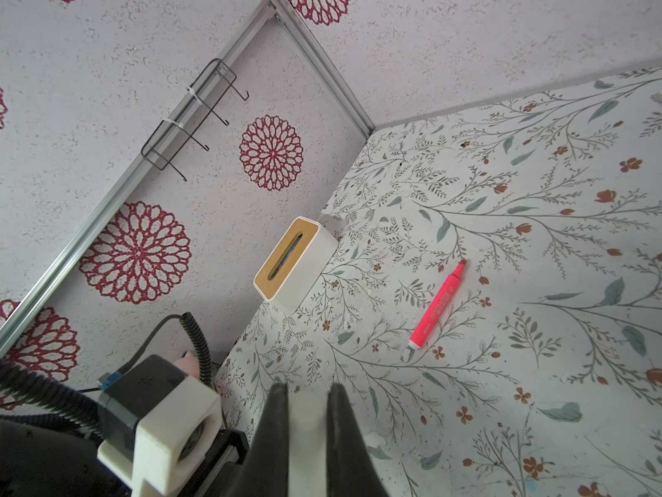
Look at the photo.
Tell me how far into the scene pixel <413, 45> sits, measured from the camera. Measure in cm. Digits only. 53.9
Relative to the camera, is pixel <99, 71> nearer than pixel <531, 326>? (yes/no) no
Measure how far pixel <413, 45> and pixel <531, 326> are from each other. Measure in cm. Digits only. 50.3
